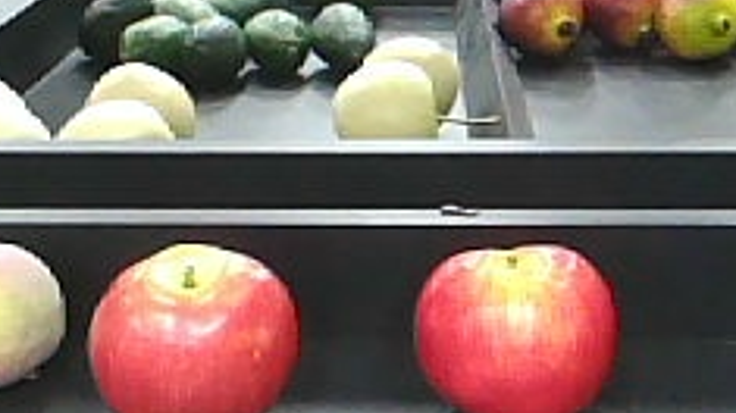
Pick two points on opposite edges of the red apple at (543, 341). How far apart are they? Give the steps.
Physical size ≈ 9.5 cm
Edge pixels: (418, 341), (615, 341)
Apparent size = 615 - 418 = 197 px
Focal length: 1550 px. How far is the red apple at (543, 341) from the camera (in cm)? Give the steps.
Distance = focal length × physical size / apparent size = 1550 × 9.5 / 197 = 74.7 cm
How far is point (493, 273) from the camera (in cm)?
74.2
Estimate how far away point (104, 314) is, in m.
0.731
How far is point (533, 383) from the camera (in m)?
0.722
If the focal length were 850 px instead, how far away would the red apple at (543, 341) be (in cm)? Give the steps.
Distance = focal length × physical size / apparent size = 850 × 9.5 / 197 = 41.0 cm
